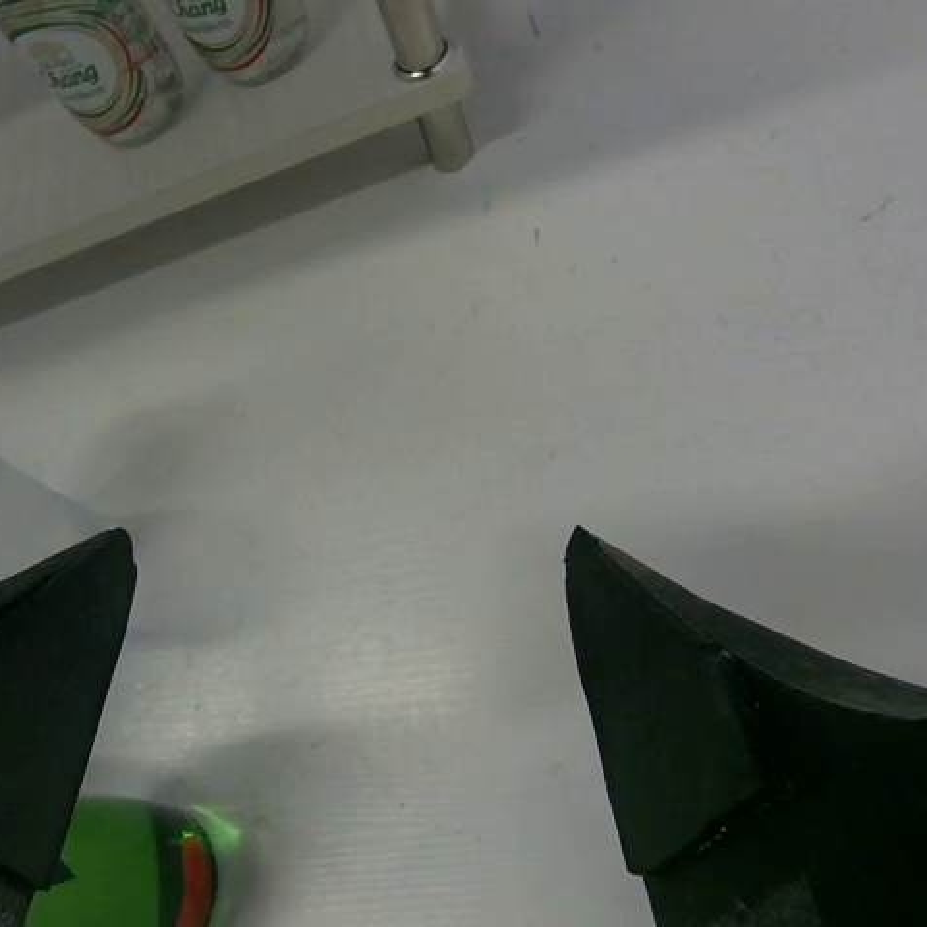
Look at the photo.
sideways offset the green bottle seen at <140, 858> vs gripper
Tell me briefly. Looks like 75 mm left.
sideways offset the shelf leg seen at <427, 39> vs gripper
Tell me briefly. Looks like 28 mm right.
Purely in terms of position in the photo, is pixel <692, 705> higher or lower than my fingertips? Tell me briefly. Pixel <692, 705> is lower in the photo.
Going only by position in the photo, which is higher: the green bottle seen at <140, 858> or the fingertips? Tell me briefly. In the photo, the fingertips appear higher than the green bottle seen at <140, 858>.
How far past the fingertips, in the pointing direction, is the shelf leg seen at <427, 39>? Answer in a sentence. The shelf leg seen at <427, 39> is 294 mm ahead.
